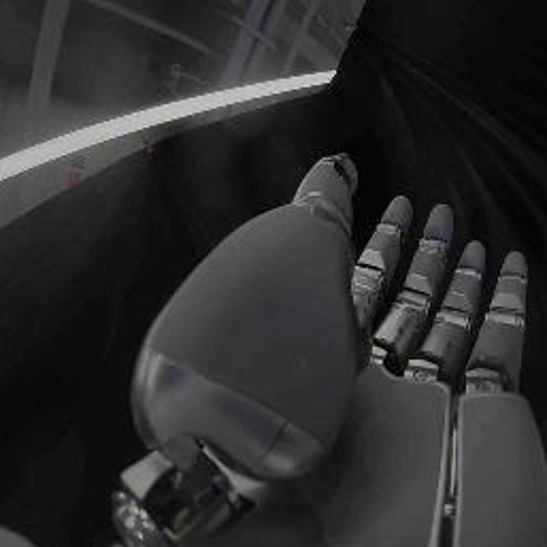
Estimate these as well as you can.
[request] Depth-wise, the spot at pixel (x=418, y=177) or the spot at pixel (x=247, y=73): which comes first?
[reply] the spot at pixel (x=418, y=177)
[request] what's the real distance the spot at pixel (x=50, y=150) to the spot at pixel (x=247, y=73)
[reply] 2378 millimeters
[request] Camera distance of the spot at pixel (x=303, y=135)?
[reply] 1092 millimeters
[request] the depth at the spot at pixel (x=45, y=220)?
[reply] 701 millimeters
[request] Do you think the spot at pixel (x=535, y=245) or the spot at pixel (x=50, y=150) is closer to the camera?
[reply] the spot at pixel (x=535, y=245)
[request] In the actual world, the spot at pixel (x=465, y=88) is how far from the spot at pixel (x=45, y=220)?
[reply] 1683 millimeters
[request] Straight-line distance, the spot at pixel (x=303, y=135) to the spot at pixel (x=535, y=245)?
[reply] 920 millimeters
